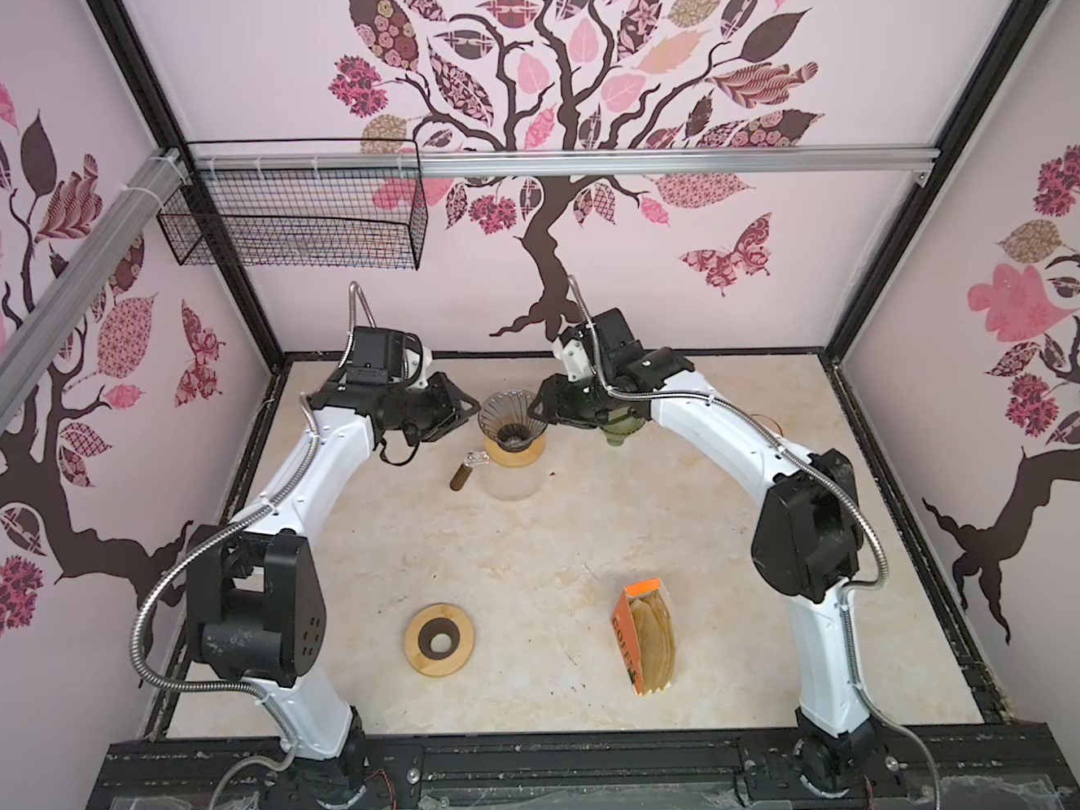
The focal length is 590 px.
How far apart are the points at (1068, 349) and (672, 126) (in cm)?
61.5
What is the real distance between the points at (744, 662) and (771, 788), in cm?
15.6
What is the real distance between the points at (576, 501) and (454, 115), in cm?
65.0
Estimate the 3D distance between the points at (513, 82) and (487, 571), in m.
0.741
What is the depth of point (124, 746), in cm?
77.9
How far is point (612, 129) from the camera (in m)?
0.927
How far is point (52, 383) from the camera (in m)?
0.688
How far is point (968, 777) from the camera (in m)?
0.753
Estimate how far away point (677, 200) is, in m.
1.035
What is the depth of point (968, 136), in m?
0.904
